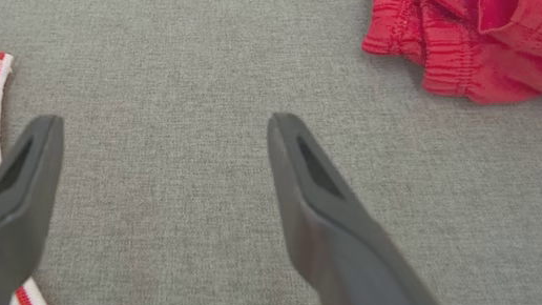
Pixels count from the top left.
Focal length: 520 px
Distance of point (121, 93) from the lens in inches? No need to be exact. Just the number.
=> 9
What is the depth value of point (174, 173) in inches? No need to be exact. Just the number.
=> 8
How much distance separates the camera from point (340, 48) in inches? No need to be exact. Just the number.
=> 10
